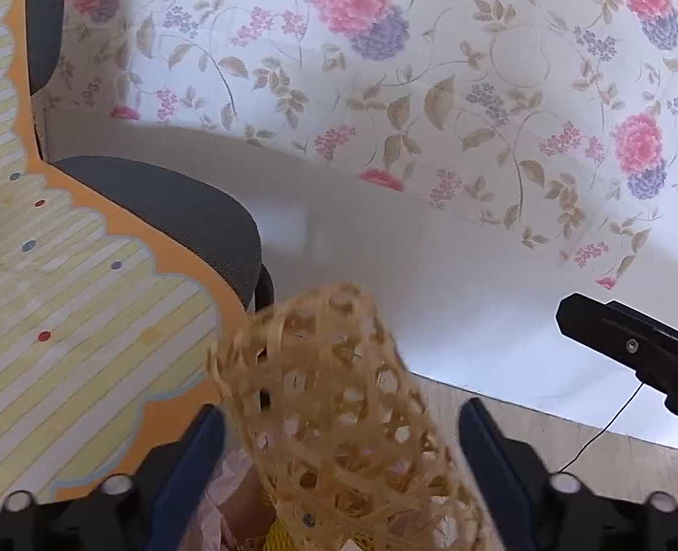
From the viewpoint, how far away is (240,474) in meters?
0.345

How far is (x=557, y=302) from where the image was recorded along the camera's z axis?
661 mm

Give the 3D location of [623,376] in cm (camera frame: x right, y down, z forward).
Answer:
(73.3, 23.9, 74.2)

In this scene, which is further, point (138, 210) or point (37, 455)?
point (138, 210)

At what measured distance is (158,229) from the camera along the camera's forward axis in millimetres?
286

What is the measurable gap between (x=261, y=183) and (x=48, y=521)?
2.077 feet

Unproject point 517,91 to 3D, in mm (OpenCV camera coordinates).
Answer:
(260, -278, 465)

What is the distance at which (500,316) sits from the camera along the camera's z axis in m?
0.713

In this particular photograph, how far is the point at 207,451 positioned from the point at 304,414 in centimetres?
3.2

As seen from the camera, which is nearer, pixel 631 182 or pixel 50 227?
pixel 50 227

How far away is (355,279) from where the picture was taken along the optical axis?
729 millimetres

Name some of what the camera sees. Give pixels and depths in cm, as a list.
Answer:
- woven basket [348,452]: 10.3 cm

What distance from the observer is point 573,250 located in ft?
1.940

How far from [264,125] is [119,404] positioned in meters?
0.508

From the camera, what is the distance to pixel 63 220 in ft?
0.900

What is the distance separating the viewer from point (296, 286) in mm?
768

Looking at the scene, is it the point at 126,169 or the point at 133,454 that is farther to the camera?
the point at 126,169

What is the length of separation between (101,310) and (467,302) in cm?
64.2
